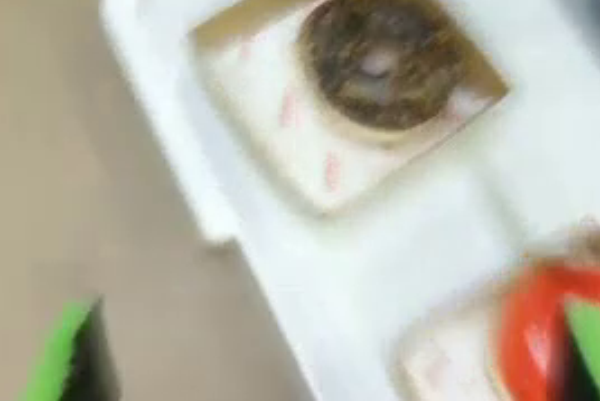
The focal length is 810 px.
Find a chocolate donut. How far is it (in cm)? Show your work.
Location: (381, 54)
Edge pixels: (311, 14), (447, 101)
Span in the image = √((447 - 311)² + (101 - 14)²) = 161 px
Real span ≈ 9.3 cm
Distance from the camera = focal length × real span / span in the image = 810 × 9.3 / 161 = 46.8 cm
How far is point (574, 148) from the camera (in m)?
0.478
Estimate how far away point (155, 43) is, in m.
0.457
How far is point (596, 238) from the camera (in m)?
0.429
